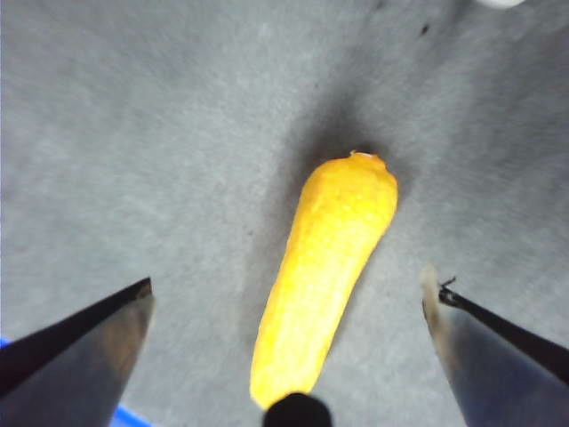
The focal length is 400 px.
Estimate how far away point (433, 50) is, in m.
0.19
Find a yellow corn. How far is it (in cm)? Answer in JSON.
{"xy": [348, 197], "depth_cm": 16.6}
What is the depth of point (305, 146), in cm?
20.0
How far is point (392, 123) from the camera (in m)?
0.20
